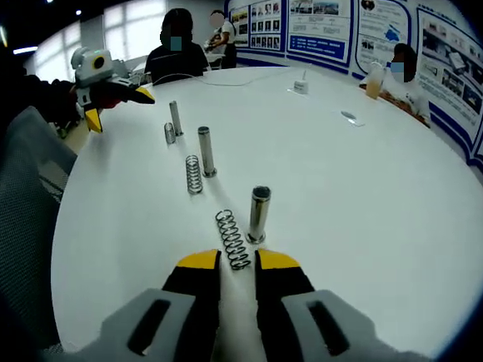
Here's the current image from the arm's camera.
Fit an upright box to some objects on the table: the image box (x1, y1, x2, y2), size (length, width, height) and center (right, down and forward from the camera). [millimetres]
silver metal cylinder: [246, 186, 271, 244]; [12, 10, 59]; [12, 29, 122] mm

